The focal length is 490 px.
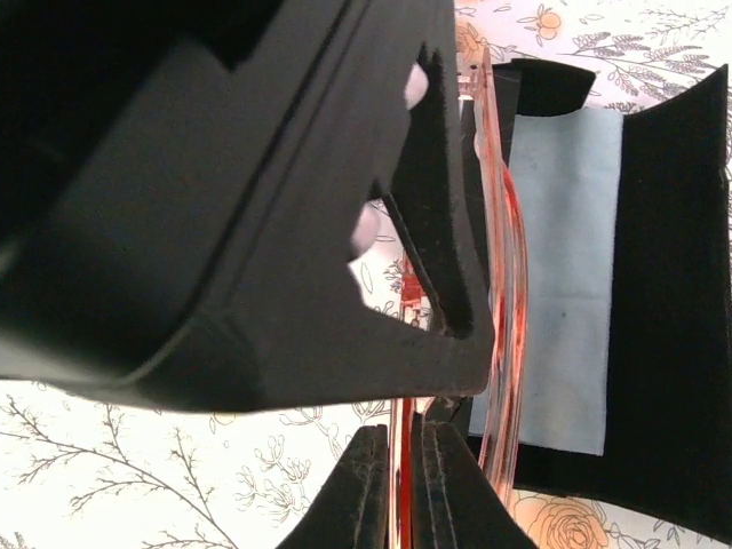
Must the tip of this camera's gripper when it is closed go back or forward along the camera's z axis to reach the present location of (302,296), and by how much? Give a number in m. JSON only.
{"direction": "back", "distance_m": 0.051}

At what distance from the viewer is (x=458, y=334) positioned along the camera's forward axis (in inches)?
3.71

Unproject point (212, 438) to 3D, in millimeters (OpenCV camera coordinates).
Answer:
(-60, 64, 195)

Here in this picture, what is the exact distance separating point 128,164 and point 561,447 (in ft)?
0.587

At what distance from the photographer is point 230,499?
0.188 meters

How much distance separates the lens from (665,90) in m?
0.222

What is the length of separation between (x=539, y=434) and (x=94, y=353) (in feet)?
0.572

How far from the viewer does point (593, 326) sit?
18.1 cm

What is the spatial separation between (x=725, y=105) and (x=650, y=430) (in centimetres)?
11.6

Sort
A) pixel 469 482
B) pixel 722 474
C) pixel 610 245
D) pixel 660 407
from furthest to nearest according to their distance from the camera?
pixel 610 245 > pixel 660 407 > pixel 722 474 > pixel 469 482

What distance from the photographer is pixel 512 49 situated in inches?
9.26

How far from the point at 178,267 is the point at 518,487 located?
17.6 centimetres

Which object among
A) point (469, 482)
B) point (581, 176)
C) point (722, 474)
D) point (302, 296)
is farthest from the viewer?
point (581, 176)

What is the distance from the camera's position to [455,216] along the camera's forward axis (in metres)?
0.082

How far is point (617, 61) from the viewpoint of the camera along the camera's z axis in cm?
22.8

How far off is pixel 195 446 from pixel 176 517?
2.6cm

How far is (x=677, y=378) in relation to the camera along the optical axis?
0.492ft

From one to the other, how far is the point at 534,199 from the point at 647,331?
7.5 centimetres

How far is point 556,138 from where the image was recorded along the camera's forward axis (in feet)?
0.718

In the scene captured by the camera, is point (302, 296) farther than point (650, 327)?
No

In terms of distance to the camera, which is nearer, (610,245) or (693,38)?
(610,245)

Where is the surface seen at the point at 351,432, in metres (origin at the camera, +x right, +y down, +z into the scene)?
(-0.005, 0.061, 0.191)

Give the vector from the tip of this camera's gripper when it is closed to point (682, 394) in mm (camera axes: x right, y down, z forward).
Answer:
(92, 3, 53)

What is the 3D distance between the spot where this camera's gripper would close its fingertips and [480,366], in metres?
0.023

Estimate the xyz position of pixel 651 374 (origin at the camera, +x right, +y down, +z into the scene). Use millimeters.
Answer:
(96, 34, 158)

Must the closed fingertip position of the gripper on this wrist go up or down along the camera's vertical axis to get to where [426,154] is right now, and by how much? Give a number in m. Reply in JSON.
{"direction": "up", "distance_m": 0.053}

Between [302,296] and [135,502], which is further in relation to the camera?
[135,502]
